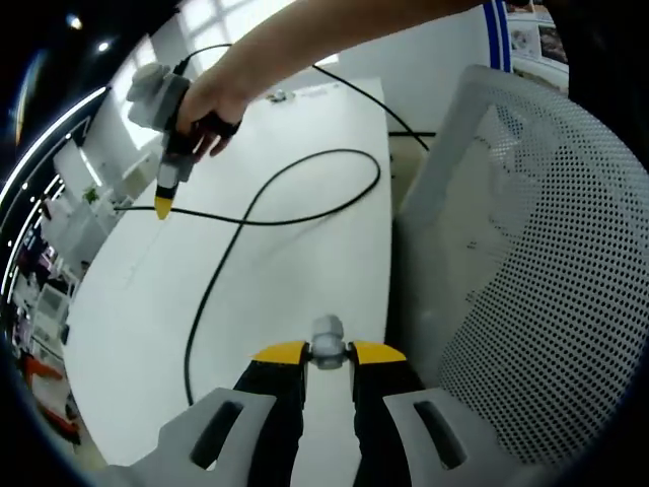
The white table at column 305, row 285 is less than 55 cm from camera, true?
yes
The point at column 330, row 106 closer than the point at column 179, row 227?
no
the camera and the point at column 403, row 92 less than 230 cm apart?
yes
Roughly how far is the white table at column 305, row 285 from the point at column 289, row 272 in the actual scene? A rough figure will do. Reply in plain English.
In the real scene, the white table at column 305, row 285 and the point at column 289, row 272 are separated by 3 cm, point to point.
the depth at the point at column 439, row 362? A rough figure will do. Reply in plain English.
Looking through the camera, the point at column 439, row 362 is about 17 cm away.
